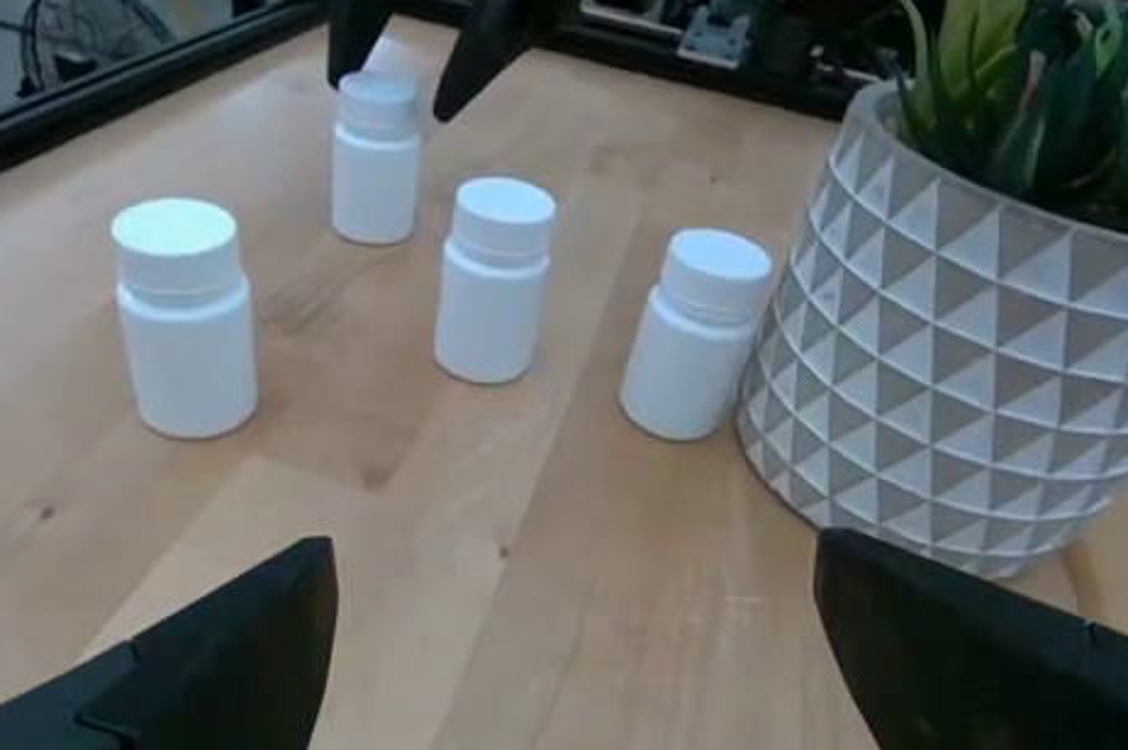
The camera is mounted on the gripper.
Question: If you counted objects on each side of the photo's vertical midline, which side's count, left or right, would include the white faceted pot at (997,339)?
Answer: Right.

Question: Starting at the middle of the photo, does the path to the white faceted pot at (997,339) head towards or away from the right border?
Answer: Towards.

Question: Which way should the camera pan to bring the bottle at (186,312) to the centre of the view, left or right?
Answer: Left.

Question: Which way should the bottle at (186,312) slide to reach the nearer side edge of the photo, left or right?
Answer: Left.

